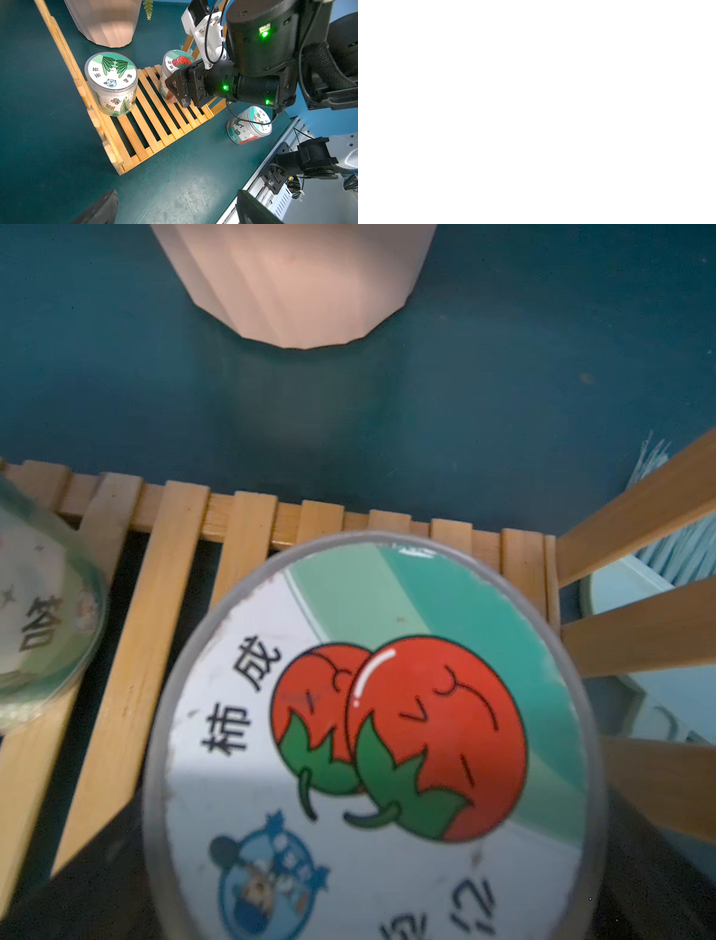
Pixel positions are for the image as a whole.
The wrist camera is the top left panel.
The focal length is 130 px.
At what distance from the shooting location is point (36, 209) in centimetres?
19.6

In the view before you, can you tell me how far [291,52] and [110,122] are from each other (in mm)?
293

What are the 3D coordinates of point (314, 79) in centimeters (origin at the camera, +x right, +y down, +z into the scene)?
(13.8, -4.0, 12.5)

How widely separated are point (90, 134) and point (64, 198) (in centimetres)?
10.7

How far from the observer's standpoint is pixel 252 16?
11.2 cm

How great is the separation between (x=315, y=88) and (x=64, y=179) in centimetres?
37.2

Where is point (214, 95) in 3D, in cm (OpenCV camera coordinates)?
(6.5, -4.2, 21.5)

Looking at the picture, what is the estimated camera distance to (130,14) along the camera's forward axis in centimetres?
29.9

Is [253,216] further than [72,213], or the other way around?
[72,213]

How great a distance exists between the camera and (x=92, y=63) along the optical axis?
0.205 metres

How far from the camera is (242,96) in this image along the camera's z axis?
0.579 feet

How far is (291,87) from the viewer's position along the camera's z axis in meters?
0.145

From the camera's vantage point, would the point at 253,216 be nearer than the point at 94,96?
Yes

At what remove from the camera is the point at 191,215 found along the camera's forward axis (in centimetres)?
27.0

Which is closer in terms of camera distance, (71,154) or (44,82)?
(71,154)

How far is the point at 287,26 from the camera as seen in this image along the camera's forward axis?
111 mm

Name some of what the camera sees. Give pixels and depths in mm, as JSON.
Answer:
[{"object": "leaf jar", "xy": [111, 74], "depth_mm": 210}, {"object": "shelf", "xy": [147, 123], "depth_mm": 290}]

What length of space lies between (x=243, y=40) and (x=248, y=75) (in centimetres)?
3.8
